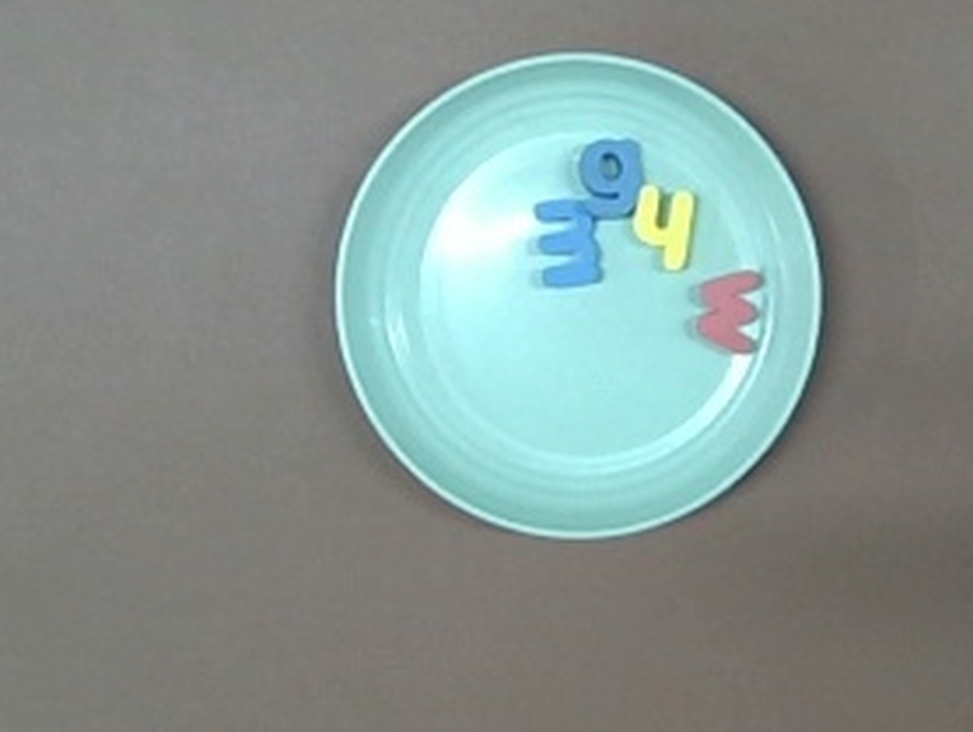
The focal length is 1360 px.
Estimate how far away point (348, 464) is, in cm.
59.2
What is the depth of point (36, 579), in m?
0.598
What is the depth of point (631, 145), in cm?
57.1
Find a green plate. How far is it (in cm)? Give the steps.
Pixel: (551, 443)
Edges: (337, 295), (820, 295)
Size in pixels = 820 - 337 = 483 px
Actual size ~ 19.9 cm
Distance = focal length * actual size / size in pixels = 1360 * 19.9 / 483 = 56.0 cm
